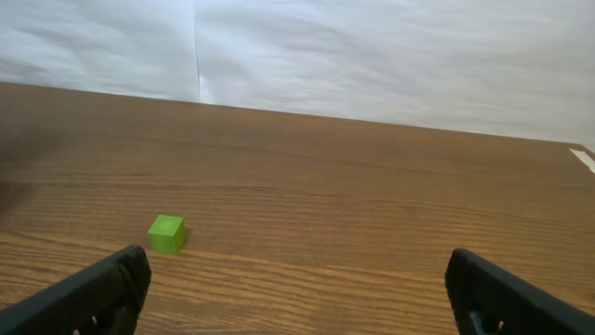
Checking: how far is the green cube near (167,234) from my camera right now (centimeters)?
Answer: I'd say 29.2 cm.
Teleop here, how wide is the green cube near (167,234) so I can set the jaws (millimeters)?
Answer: 35 mm, roughly.
